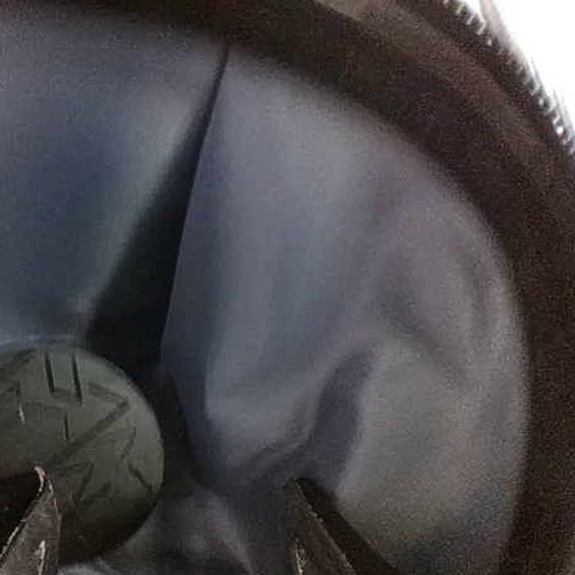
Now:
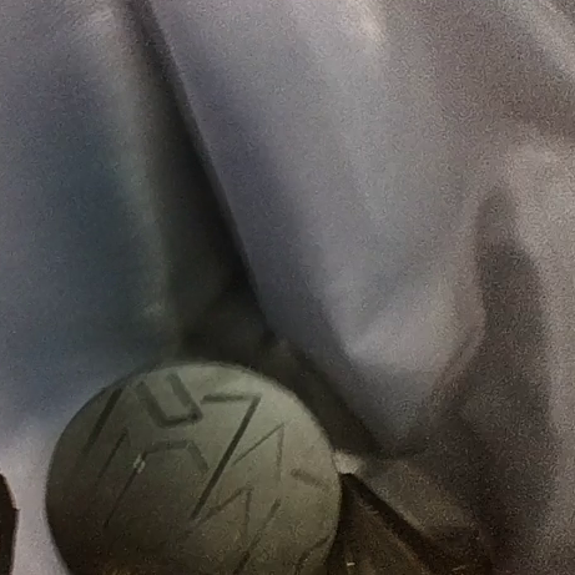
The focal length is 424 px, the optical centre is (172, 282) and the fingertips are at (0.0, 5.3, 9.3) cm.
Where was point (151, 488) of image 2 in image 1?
[20, 435]
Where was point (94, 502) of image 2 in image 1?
out of view
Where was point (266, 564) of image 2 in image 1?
[82, 527]
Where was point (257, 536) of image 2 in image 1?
[85, 504]
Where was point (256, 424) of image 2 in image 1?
[118, 422]
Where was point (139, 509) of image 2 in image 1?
[4, 447]
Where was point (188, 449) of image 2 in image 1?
[60, 417]
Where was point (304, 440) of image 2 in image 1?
[147, 449]
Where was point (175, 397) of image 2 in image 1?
[67, 375]
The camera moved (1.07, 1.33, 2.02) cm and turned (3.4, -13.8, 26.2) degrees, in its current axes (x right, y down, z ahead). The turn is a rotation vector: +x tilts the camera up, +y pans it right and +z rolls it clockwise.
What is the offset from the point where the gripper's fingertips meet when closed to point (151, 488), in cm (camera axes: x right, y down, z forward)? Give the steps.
In image 1: (20, 435)
Lens distortion: too large to triangulate
Depth ≈ 8.0 cm
Right of the camera ≈ -0.4 cm
Down from the camera ≈ 4.2 cm
From the fingertips = (right, down, depth) − fingertips = (-0.4, 4.2, 8.0) − (0.0, 5.3, 9.3) = (-0.4, -1.1, -1.3) cm
Is that point where the fingertips would close? maybe
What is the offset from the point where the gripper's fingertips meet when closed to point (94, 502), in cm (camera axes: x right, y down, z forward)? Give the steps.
In image 1: out of view, so can't triangulate
Depth ≈ 8.0 cm
Right of the camera ≈ -1.6 cm
Down from the camera ≈ 4.6 cm
From the fingertips = (right, down, depth) − fingertips = (-1.6, 4.6, 8.0) − (0.0, 5.3, 9.3) = (-1.6, -0.7, -1.3) cm
Is that point where the fingertips would close? maybe
